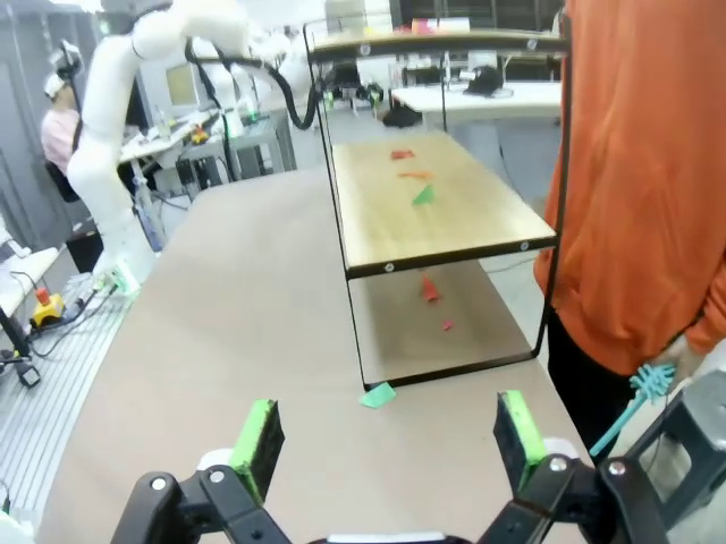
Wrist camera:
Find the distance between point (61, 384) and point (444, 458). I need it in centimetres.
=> 83.8 centimetres.
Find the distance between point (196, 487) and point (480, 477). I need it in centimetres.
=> 30.9 centimetres.
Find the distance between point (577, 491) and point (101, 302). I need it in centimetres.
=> 116.8 centimetres.
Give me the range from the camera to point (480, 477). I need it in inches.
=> 13.0 inches.
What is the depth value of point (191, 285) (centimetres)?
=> 73.5 centimetres.
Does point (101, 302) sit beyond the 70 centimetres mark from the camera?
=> Yes.
